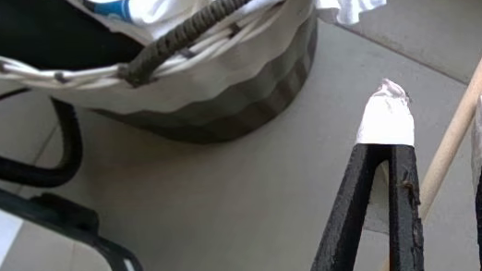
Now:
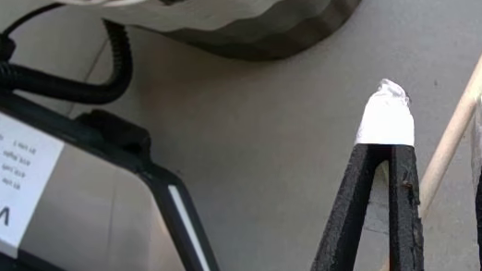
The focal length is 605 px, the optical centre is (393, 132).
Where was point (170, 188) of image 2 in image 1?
[125, 262]
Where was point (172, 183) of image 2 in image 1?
[127, 257]
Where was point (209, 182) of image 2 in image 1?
[159, 261]
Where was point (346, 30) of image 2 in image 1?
[289, 113]
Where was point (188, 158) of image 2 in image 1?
[137, 238]
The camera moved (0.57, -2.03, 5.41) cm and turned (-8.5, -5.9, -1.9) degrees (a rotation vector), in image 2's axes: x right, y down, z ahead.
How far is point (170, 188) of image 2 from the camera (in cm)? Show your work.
Match in image 1: (125, 262)
Lens distortion: small
Without the rotation = (125, 262) rotated by (8.5, 5.9, 1.9) degrees = (198, 160)
Disparity in x = 198 − 170 = 28 px
Pixels from centre = 198 − 393 = -195 px
Depth = (focal length × move right − pixels from centre × move ahead) / disparity = (605 × 0.57 − (-195) × 5.41) / 28 = (344.85 − (-1054.95)) / 28 = 1399.8 / 28 = 50.0 cm
